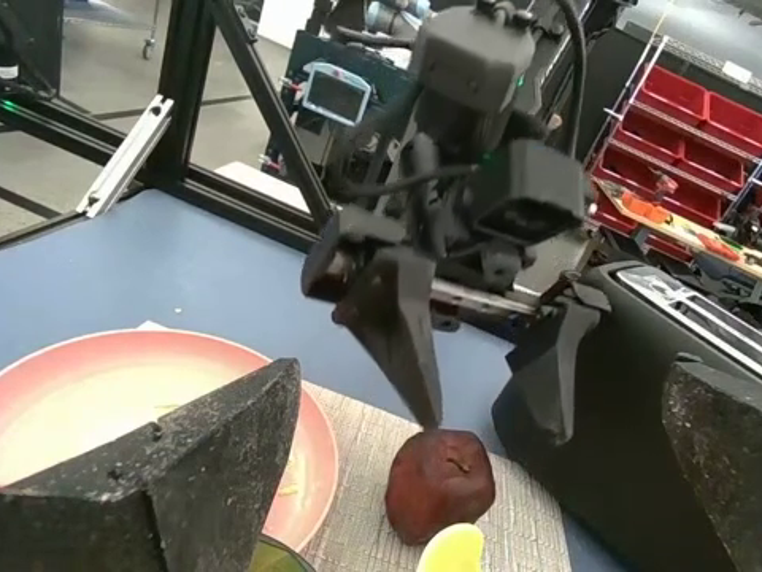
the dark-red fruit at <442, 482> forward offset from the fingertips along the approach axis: 0.139 m.
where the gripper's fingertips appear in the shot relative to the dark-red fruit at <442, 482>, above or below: Above.
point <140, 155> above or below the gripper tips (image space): Above.
